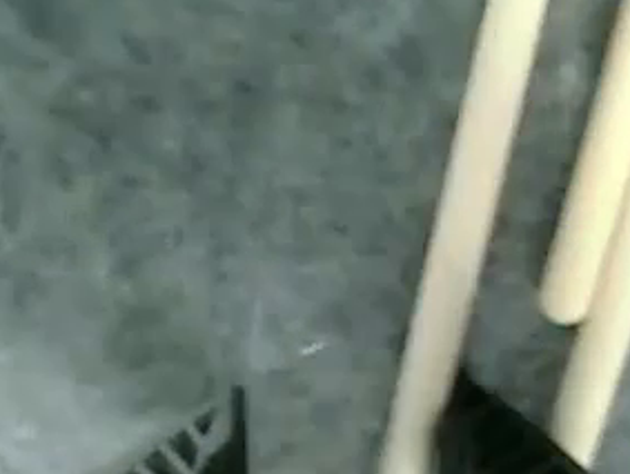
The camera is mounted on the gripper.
**Estimate how far from the lens the surface at (x=348, y=27) is. Answer in mm. Reply in plain English.**
It's about 106 mm away.

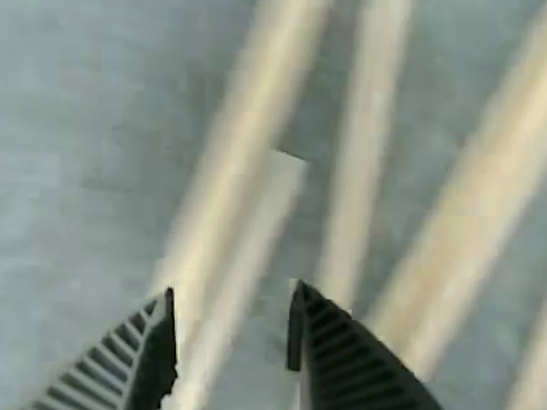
**Estimate how far from the lens the surface at (x=288, y=198) is. Answer in mm. Reply in plain English.**
It's about 165 mm away.

